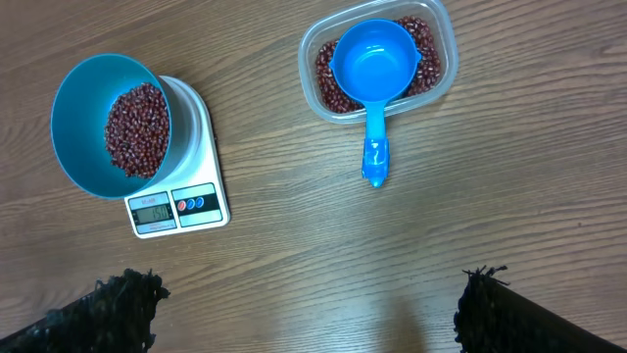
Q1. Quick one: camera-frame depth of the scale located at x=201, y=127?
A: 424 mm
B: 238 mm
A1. A

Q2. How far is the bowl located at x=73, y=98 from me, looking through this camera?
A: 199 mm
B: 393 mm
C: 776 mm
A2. B

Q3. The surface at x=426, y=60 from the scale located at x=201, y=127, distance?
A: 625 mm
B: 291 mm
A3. B

